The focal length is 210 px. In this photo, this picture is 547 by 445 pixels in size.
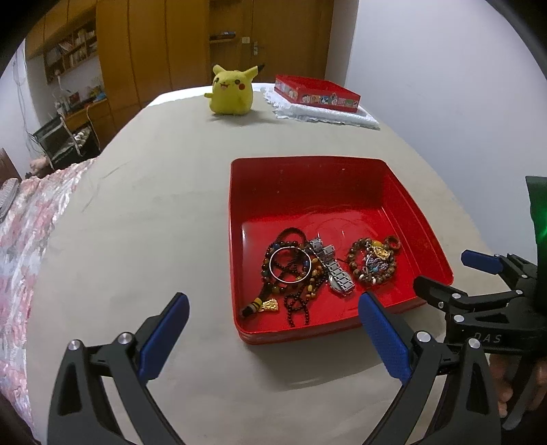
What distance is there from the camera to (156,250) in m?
0.256

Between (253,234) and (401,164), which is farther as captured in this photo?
(401,164)

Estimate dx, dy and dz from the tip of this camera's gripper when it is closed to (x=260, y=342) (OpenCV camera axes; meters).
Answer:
(-0.013, 0.073, 0.057)

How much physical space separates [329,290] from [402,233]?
0.511 feet

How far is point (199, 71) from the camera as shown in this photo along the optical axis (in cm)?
138.4

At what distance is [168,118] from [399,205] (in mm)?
681

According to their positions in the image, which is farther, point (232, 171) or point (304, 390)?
point (232, 171)

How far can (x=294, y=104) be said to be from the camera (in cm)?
53.4

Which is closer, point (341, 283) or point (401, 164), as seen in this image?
point (341, 283)

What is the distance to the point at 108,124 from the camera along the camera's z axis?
4.900 feet

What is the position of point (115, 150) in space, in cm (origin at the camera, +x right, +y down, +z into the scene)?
(-44.2, -22.9, 42.8)

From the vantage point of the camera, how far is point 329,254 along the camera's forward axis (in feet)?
0.813

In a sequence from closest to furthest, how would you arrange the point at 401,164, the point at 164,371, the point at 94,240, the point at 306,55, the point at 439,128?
the point at 164,371 → the point at 94,240 → the point at 401,164 → the point at 439,128 → the point at 306,55

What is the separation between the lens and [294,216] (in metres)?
0.309

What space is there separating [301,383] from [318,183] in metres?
0.283

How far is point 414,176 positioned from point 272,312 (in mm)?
467

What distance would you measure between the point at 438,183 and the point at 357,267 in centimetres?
41.2

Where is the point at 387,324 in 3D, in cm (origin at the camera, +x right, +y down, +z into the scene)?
(5.1, 4.1, 7.8)

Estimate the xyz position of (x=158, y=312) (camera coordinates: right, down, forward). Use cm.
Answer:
(-13.5, 9.2, 20.7)

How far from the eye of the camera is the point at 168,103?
656 mm

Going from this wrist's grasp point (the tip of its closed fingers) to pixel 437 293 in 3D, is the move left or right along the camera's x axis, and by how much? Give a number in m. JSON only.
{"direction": "right", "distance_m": 0.119}

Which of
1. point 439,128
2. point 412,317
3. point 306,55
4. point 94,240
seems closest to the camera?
point 412,317

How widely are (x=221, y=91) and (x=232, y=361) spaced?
59.3 centimetres

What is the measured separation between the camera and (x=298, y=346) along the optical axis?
0.198 meters

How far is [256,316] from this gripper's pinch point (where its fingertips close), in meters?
0.104

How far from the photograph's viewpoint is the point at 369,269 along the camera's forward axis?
25.0 cm

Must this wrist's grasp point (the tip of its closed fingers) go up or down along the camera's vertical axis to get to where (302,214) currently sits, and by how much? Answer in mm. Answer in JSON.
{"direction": "up", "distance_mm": 62}
